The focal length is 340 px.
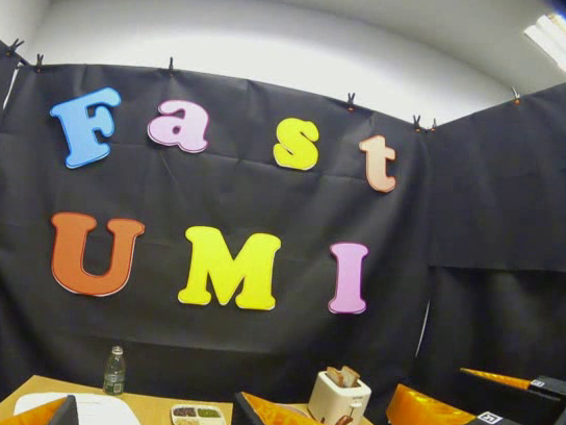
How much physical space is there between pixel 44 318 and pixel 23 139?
0.730 m

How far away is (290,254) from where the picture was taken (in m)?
1.128

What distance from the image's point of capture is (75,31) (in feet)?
3.825

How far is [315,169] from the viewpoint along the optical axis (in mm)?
1206

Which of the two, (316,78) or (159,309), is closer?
(159,309)

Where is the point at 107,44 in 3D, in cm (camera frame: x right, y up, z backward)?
(-69.8, 91.8, -118.7)

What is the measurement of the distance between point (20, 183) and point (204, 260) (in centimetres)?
70.6

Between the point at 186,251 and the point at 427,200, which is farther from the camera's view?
the point at 427,200

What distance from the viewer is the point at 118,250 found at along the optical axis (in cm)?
92.8

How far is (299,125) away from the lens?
1.233 m

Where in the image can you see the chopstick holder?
(338, 397)

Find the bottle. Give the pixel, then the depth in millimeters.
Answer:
(114, 370), 678 millimeters

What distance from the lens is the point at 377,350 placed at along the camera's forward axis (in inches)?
42.12

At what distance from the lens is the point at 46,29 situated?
1.122 metres

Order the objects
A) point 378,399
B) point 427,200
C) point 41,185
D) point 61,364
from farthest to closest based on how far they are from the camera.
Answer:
point 427,200 → point 378,399 → point 41,185 → point 61,364

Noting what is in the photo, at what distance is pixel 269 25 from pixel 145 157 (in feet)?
3.622

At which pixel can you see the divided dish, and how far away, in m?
(198, 417), 0.698 m

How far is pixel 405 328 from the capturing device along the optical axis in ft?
3.559

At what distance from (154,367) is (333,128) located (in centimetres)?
116.2

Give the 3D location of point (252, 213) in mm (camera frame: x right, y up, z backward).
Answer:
(-102, -2, -1109)
